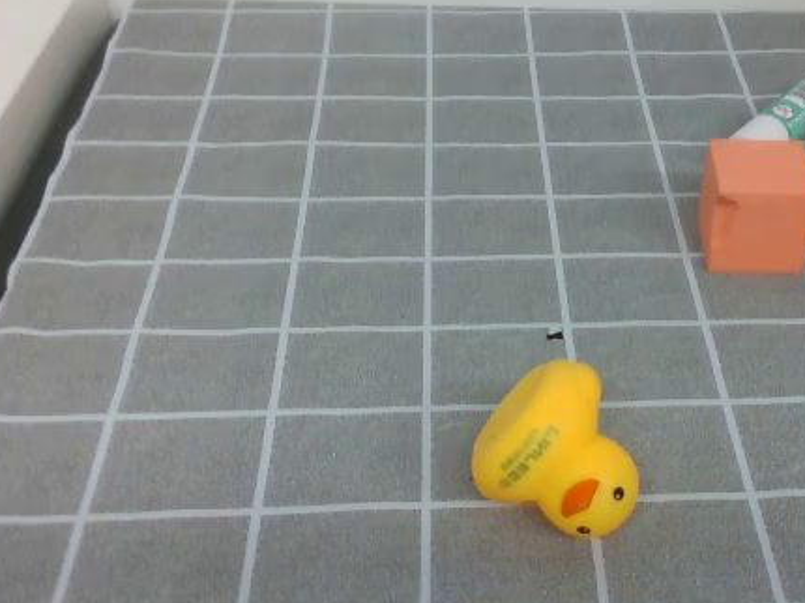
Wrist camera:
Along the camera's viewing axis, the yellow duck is 30.8 centimeters out.
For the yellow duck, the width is 4.6 centimeters.
